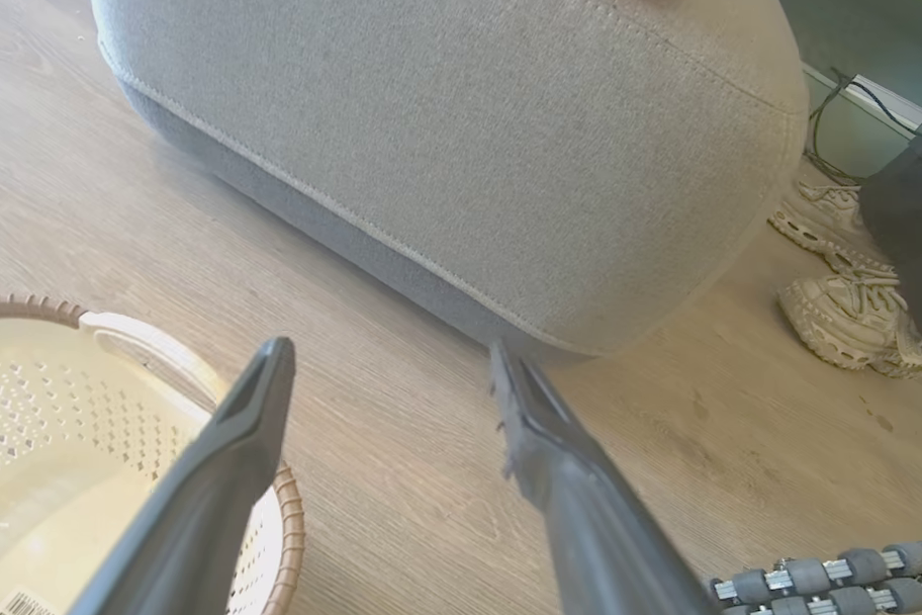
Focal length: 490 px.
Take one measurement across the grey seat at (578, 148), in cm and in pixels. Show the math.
Real size ≈ 49.5 cm
Edge pixels: (180, 148), (802, 148)
Size in the image = 802 − 180 = 622 px
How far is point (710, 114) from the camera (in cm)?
28.0
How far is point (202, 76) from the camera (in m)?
0.392
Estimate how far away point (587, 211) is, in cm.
32.6
